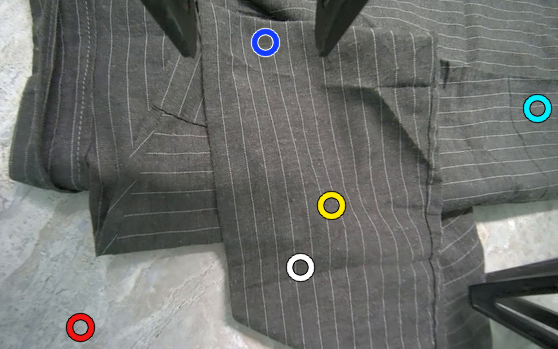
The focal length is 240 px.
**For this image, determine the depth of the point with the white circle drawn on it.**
17.9 centimetres

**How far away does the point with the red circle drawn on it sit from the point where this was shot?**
13.6 centimetres

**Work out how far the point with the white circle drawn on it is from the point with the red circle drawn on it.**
14.7 centimetres

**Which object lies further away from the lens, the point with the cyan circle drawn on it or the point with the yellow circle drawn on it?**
the point with the cyan circle drawn on it

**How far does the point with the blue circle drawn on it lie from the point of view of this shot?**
19.9 centimetres

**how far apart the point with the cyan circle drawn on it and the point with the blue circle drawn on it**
27.8 centimetres

